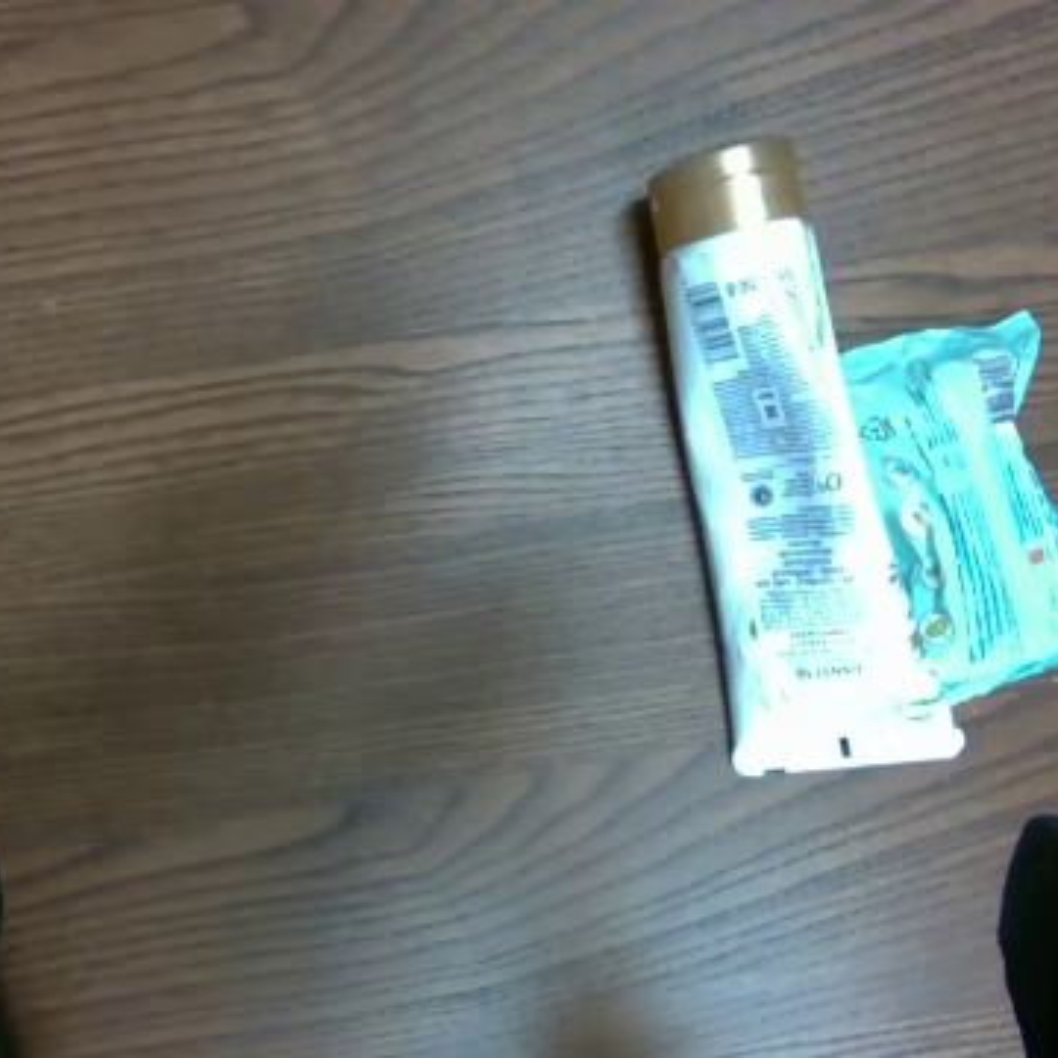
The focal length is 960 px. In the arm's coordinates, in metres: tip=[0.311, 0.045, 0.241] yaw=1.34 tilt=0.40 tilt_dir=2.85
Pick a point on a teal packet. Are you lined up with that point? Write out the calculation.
Teal packet: at (991, 571)
Where the gripper would land: (460, 586)
Error right in the picture: about 0.177 m
Error up in the picture: about 0.010 m
Picture right, in the arm's axes = (cos(yaw), sin(yaw)) = (cos(1.34), sin(1.34)) = (0.229, 0.973)
Picture up, in the arm's axes = (-sin(yaw), cos(yaw)) = (-0.973, 0.229)
Move = error right * picture right + error up * picture up = 0.177 * (0.229, 0.973) + 0.010 * (-0.973, 0.229) = (0.031, 0.175) m
New position = tip + move = (0.311, 0.045) + (0.031, 0.175) = (0.342, 0.220) m
Length of the move = sqrt(0.031^2 + 0.175^2) = 0.178 m
Lined up (within 0.02 m)? 0.178 >= 0.02, so no
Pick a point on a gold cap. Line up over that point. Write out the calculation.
Gold cap: at (724, 189)
Where the gripper would land: (460, 586)
Error right in the picture: about 0.079 m
Error up in the picture: about 0.128 m
Picture right, in the arm's axes = (cos(yaw), sin(yaw)) = (cos(1.34), sin(1.34)) = (0.229, 0.973)
Picture up, in the arm's axes = (-sin(yaw), cos(yaw)) = (-0.973, 0.229)
Move = error right * picture right + error up * picture up = 0.079 * (0.229, 0.973) + 0.128 * (-0.973, 0.229) = (-0.106, 0.106) m
New position = tip + move = (0.311, 0.045) + (-0.106, 0.106) = (0.205, 0.151) m
Length of the move = sqrt((-0.106)^2 + 0.106^2) = 0.150 m
Lined up to begin with (within 0.02 m)? 0.150 >= 0.02, so no
